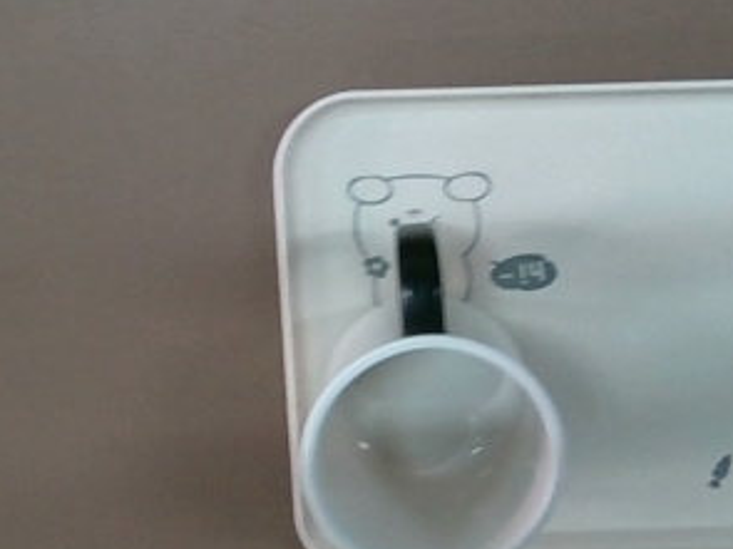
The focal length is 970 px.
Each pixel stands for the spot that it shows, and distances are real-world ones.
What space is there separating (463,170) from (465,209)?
0.017m

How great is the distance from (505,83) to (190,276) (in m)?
0.156

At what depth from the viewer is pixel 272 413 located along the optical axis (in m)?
0.429

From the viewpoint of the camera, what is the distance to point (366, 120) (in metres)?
0.400

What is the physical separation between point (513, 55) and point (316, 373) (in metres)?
0.158

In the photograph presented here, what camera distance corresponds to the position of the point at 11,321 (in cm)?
42.2

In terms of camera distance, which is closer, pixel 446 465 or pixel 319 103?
pixel 319 103

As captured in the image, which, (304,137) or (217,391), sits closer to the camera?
(304,137)

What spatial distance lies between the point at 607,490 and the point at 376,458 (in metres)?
0.107

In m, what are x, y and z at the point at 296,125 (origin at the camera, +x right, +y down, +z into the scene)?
(-0.028, -0.060, 0.393)

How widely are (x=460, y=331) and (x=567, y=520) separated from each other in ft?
0.444

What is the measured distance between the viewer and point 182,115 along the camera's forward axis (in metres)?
0.403

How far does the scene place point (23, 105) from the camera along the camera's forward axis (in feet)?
1.323

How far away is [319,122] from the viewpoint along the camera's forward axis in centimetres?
40.0

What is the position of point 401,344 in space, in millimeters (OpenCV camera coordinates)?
(12, 24, 332)

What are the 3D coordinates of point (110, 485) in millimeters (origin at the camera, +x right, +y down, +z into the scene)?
(-118, 98, 437)

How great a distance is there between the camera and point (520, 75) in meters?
0.398

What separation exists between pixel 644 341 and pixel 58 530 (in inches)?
11.06

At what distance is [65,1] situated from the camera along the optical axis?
1.295ft

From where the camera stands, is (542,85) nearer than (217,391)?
Yes

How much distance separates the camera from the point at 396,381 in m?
0.424
